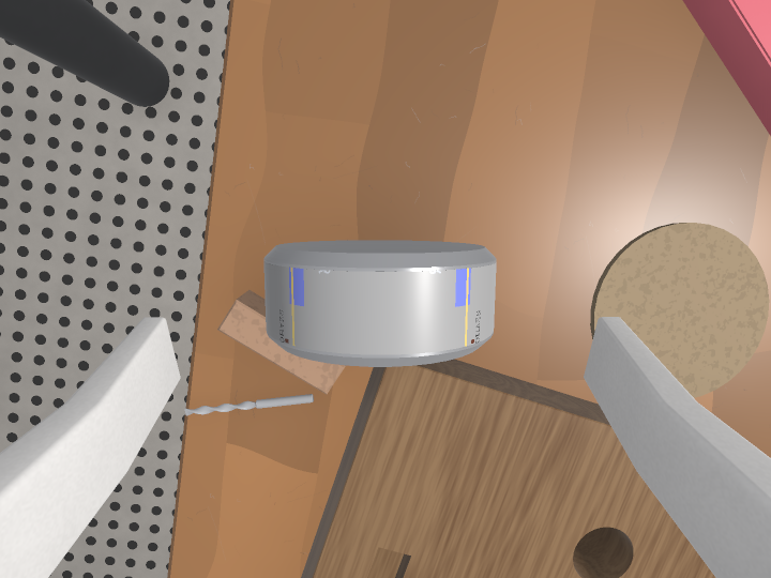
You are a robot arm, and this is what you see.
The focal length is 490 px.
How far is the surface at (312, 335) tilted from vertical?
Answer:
~57°
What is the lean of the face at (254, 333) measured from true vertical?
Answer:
~90°
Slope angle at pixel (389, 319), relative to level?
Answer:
~2°
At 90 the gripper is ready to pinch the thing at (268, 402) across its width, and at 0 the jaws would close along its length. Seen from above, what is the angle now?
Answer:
~5°
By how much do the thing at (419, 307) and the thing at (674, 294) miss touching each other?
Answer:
~0.069 metres
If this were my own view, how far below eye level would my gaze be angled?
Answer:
~81°
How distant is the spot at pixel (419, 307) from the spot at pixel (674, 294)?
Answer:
~0.156 metres
